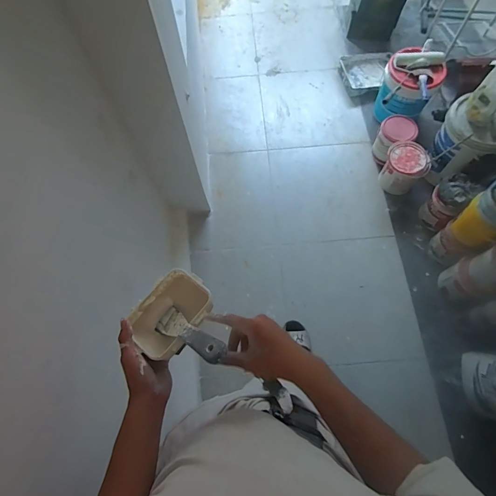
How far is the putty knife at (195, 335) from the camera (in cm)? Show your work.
Opposite edges: (161, 317), (222, 358)
True span across the line of sight ≈ 11.3 cm
Apparent span = √((222 − 161)² + (358 − 317)²) = 73 px
Focal length ≈ 330 px
Depth = focal length × true span / apparent span = 330 × 11.3 / 73 = 51.1 cm
